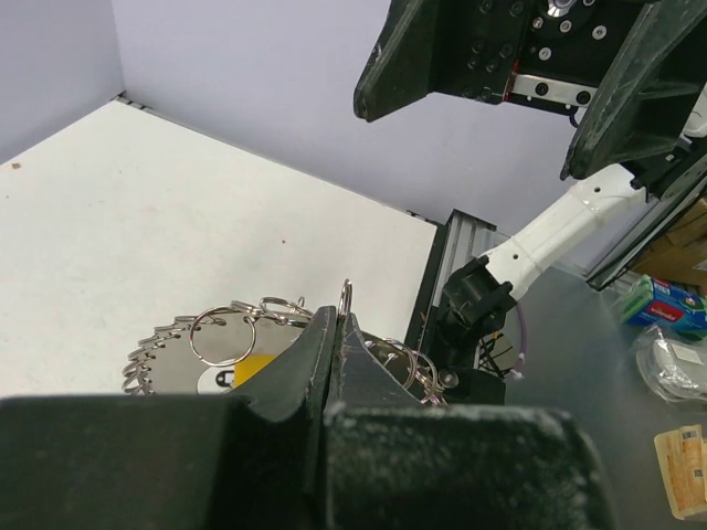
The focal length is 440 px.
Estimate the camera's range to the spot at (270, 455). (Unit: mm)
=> 48 mm
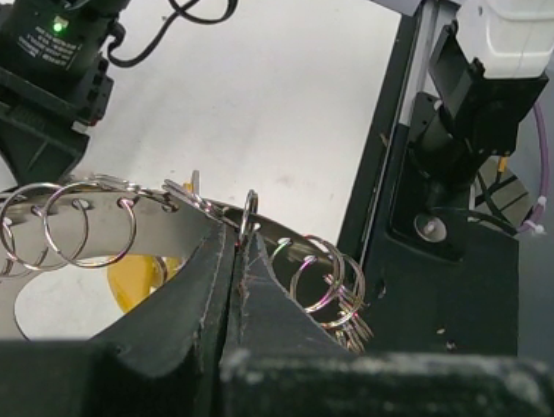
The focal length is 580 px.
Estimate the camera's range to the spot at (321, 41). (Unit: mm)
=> 637 mm
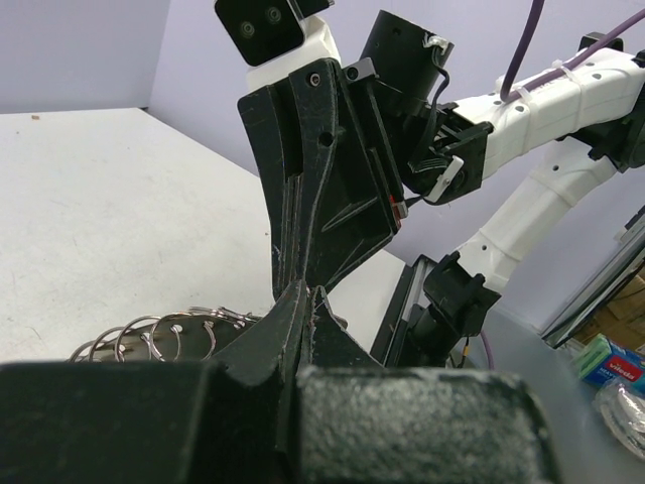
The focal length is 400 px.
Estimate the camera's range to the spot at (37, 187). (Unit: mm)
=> 531 mm
